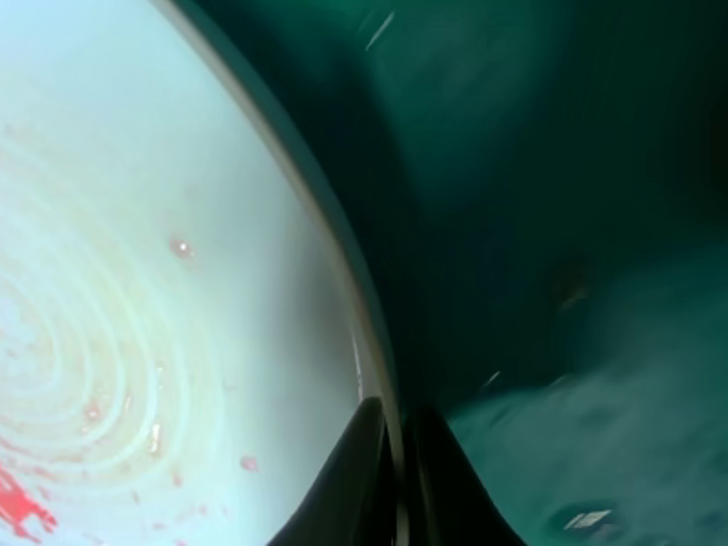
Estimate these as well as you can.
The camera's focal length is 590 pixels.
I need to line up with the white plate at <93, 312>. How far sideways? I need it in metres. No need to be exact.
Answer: That's 0.06 m left.
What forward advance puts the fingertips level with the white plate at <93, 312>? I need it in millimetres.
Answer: 21 mm or so.
